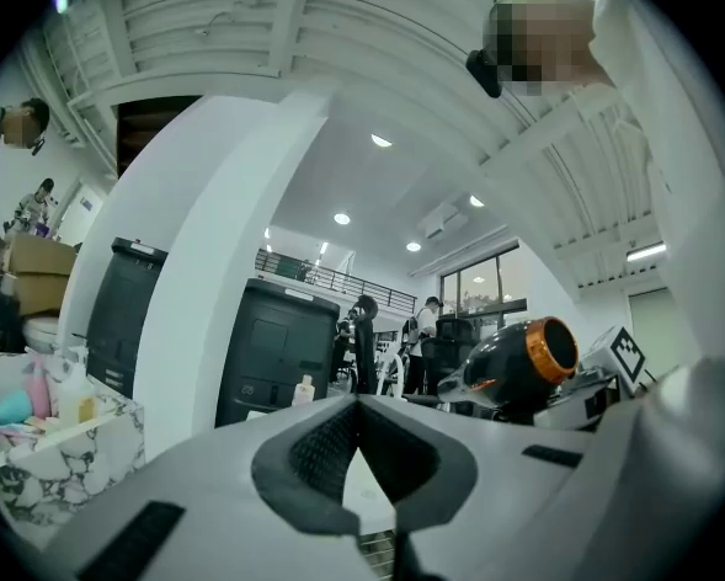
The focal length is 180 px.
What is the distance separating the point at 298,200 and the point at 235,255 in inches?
232.61

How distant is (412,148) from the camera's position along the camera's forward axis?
1324 millimetres

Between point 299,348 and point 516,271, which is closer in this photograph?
point 299,348

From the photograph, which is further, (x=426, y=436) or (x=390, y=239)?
(x=390, y=239)

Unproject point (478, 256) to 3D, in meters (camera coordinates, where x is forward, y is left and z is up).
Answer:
(5.705, -3.910, 1.178)

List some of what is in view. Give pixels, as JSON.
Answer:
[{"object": "dryer", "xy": [518, 360]}]

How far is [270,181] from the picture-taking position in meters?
0.587

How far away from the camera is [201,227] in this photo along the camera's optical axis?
18.10 inches

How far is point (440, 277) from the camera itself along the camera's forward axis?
24.331 ft

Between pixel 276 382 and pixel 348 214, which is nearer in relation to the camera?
pixel 276 382

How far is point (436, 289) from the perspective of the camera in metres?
7.232

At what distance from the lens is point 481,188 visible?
1.505 m

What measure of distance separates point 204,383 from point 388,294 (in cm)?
691.9

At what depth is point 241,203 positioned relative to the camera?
528 mm

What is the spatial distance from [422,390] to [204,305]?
1582 millimetres

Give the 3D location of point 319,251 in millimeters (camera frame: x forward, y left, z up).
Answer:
(6554, 1553, 1417)

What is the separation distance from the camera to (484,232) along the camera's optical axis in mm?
5374

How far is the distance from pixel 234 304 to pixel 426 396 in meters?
0.978
